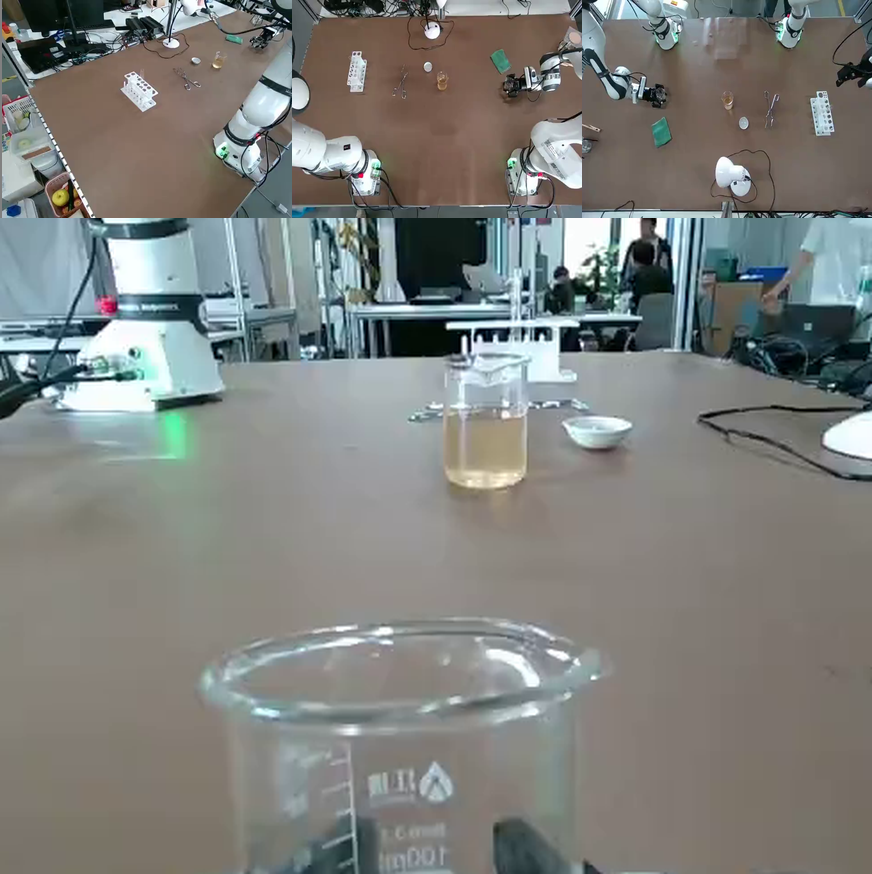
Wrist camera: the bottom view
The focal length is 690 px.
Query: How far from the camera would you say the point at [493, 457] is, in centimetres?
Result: 56.2 cm
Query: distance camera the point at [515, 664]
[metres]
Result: 0.131 m
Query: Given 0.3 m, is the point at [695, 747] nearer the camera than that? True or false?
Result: true
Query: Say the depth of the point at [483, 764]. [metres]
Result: 0.094 m
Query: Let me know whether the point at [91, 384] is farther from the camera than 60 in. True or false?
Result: false
